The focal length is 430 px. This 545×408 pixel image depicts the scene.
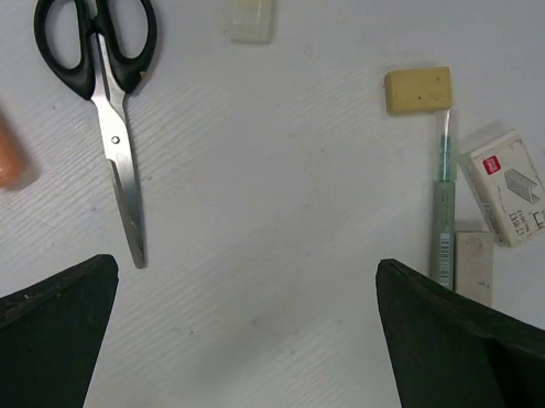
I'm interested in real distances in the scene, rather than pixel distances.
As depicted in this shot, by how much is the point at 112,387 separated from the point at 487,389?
216 millimetres

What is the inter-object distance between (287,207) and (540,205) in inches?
5.34

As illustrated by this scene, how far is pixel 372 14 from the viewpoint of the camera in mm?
242

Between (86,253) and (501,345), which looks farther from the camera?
(86,253)

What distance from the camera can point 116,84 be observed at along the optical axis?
0.758ft

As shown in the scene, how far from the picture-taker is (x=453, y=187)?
23.7 centimetres

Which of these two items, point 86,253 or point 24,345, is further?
point 86,253

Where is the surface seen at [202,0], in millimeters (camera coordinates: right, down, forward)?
(-39, -112, 237)

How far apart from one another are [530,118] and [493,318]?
0.649ft

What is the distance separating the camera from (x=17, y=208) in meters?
0.232

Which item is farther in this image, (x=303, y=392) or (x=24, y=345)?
(x=303, y=392)

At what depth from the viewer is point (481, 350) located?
0.079m

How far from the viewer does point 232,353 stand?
24.0 centimetres

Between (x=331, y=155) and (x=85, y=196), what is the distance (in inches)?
5.45

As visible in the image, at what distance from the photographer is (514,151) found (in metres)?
0.233

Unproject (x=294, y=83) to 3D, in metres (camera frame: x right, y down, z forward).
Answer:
(0.012, -0.067, 0.240)

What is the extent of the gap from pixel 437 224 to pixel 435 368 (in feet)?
0.498

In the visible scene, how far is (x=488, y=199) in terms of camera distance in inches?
9.26

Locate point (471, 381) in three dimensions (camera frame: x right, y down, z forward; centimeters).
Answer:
(3.9, 3.4, 8.3)

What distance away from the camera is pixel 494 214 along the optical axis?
236 millimetres

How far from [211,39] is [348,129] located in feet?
0.296
